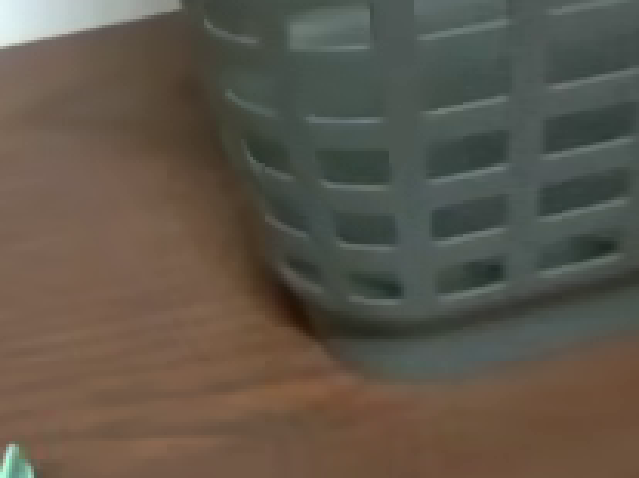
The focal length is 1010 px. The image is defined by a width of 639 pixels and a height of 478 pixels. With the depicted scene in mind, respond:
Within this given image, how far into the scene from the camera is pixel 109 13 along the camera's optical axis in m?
0.621

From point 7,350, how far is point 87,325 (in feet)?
0.103

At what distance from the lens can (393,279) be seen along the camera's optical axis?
30.8cm

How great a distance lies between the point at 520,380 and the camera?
0.342m

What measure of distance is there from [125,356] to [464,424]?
0.126 meters

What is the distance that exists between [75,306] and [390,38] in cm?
20.8

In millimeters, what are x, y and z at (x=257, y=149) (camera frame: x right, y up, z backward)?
(-18, 27, -294)

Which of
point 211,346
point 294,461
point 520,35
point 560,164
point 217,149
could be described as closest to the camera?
point 520,35

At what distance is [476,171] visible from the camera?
28.1 centimetres

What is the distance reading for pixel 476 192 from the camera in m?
0.284

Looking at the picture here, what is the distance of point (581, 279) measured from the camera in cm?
32.1

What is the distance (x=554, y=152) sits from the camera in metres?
0.284

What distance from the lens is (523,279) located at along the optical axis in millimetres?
315

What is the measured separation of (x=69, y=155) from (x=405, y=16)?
0.967 feet

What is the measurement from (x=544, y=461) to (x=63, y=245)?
0.735 feet

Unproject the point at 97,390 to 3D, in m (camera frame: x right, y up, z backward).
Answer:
(-0.080, -0.053, -0.362)

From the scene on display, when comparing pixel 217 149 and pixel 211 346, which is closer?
pixel 211 346

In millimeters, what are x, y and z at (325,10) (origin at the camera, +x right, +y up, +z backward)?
(1, 57, -247)

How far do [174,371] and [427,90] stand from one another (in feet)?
0.516

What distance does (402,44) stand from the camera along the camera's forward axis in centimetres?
24.5

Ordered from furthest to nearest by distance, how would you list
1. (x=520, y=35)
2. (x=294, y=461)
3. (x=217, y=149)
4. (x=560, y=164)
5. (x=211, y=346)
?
(x=217, y=149) → (x=211, y=346) → (x=294, y=461) → (x=560, y=164) → (x=520, y=35)

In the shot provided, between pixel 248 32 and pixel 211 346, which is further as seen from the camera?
pixel 211 346

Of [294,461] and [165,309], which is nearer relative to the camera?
[294,461]
